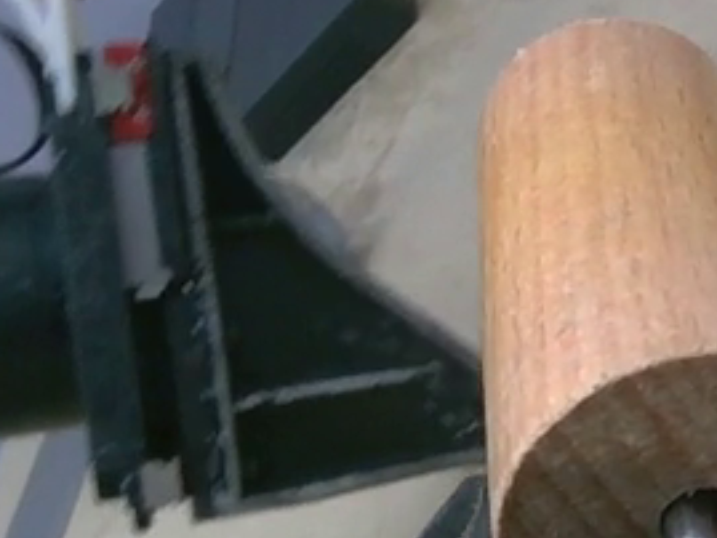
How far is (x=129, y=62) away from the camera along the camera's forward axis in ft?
0.831

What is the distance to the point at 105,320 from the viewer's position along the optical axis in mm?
238

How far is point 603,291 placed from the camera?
0.265ft

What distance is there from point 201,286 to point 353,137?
23.8 cm

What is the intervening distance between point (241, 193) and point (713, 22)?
0.462 ft

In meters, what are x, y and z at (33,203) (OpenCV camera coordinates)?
(-0.062, -0.013, 0.253)

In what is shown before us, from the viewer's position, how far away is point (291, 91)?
19.79 inches

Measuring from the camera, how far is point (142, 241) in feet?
0.804

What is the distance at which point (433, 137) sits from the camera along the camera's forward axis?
421 millimetres

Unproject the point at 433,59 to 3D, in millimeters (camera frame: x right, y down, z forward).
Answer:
(29, -80, 448)

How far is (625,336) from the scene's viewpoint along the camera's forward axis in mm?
75

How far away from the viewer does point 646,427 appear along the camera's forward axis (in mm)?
73

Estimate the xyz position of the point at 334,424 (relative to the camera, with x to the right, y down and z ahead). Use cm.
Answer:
(-0.4, 3.5, 27.0)

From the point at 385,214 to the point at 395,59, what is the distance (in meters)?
0.082

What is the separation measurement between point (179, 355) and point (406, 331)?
0.179 feet

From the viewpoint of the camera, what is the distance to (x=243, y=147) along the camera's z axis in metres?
0.263
